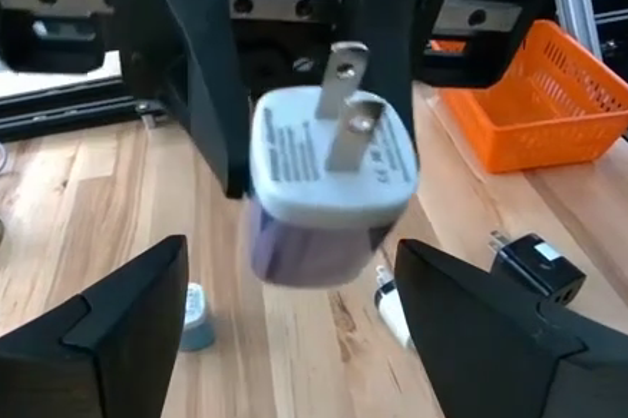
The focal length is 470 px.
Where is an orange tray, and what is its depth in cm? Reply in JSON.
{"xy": [542, 109], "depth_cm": 42.9}
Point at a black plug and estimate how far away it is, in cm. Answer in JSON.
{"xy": [529, 262], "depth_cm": 27.6}
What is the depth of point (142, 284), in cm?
7.9
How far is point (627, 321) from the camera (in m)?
0.27
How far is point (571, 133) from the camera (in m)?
0.34
